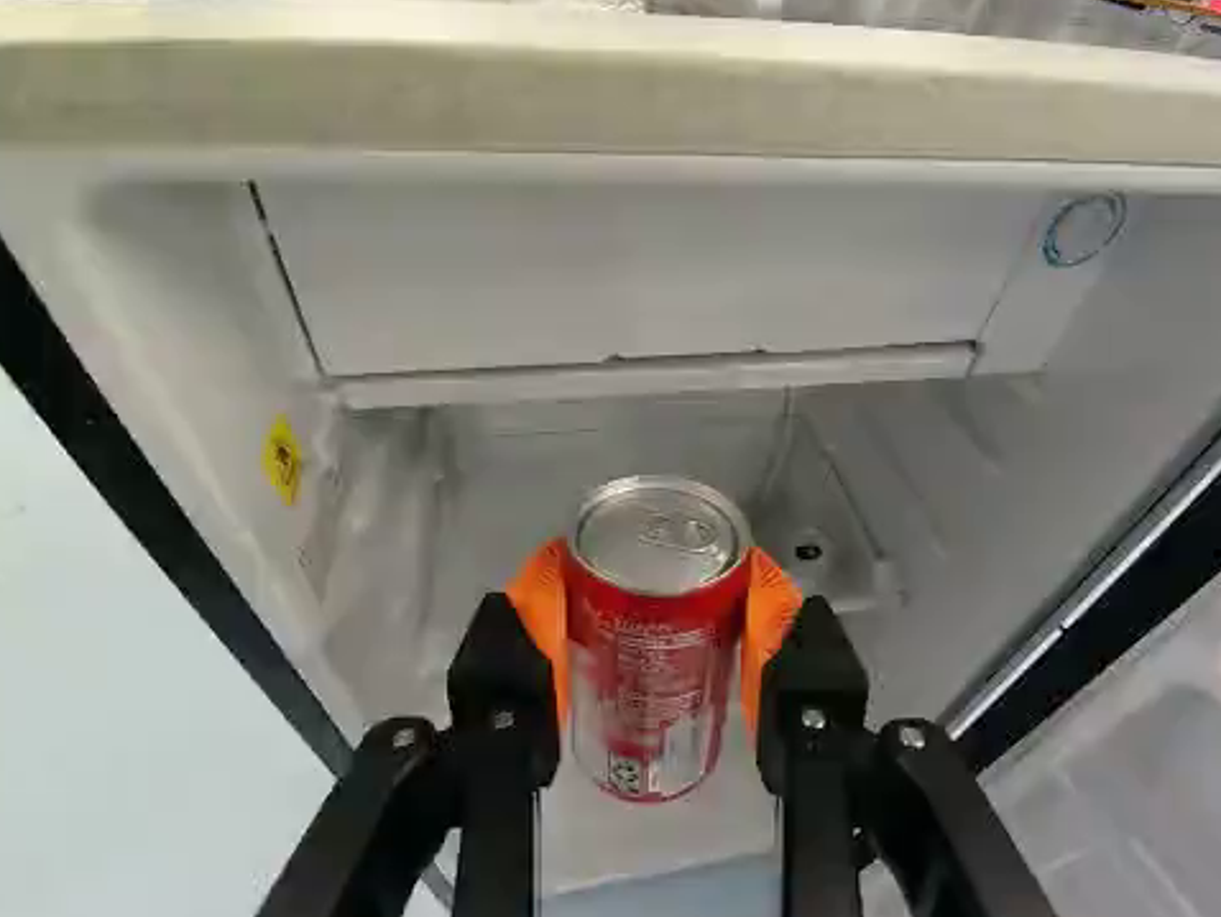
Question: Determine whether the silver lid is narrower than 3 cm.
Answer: no

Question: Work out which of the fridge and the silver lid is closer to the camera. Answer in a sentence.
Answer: That would be the silver lid.

